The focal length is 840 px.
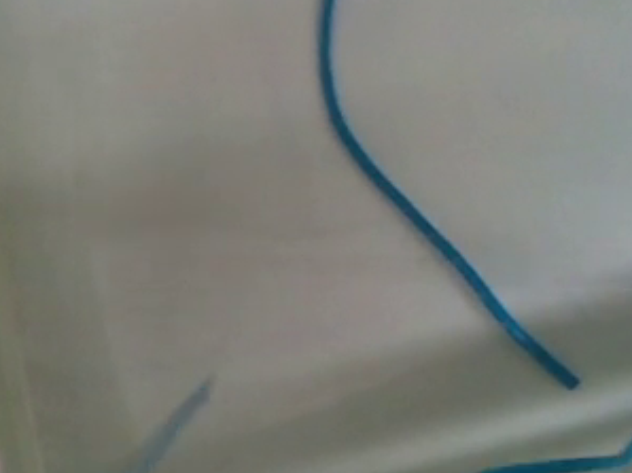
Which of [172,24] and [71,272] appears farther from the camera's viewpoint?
[172,24]

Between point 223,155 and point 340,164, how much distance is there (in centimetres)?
3.0

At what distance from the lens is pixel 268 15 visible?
23.0cm

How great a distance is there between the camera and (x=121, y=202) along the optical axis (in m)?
0.22

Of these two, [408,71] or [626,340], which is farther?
[408,71]

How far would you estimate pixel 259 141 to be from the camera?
219mm

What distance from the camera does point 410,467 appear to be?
19.2 cm

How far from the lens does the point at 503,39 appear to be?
222mm

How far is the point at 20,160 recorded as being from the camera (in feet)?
0.73

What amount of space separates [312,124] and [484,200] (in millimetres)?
47

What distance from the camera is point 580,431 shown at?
0.19 m

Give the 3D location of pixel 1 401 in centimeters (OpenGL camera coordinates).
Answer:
(-7.7, -4.0, -19.7)

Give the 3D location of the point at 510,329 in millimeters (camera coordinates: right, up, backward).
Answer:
(44, -21, -198)

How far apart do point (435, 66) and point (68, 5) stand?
0.11 metres

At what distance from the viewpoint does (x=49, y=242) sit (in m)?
0.21

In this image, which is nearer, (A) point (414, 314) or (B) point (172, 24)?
(A) point (414, 314)

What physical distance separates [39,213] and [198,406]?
6.7 cm

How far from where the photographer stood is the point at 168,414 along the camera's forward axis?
0.20m

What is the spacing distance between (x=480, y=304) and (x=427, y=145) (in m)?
0.04

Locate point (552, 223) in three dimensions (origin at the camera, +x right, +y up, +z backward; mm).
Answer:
(55, 3, -206)

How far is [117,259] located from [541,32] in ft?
0.40
